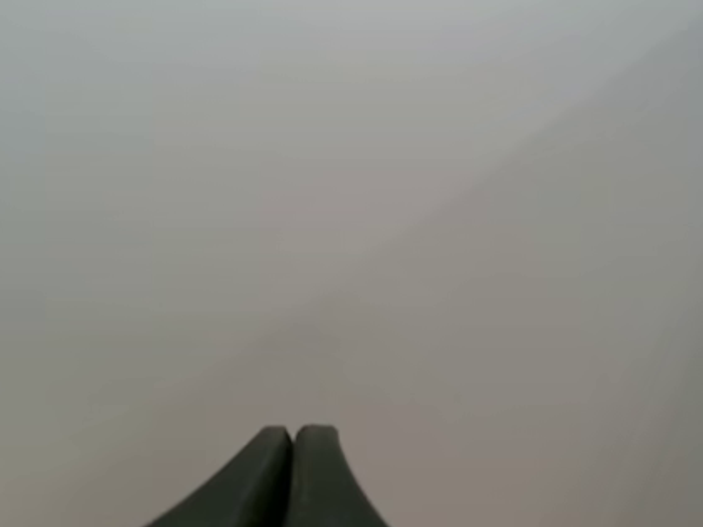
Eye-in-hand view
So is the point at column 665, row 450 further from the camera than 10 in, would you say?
yes
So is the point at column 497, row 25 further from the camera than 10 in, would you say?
yes
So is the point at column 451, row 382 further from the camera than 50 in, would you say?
no
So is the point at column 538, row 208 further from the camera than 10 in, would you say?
yes
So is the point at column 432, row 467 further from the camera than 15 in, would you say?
yes
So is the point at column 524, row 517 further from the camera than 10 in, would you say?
yes
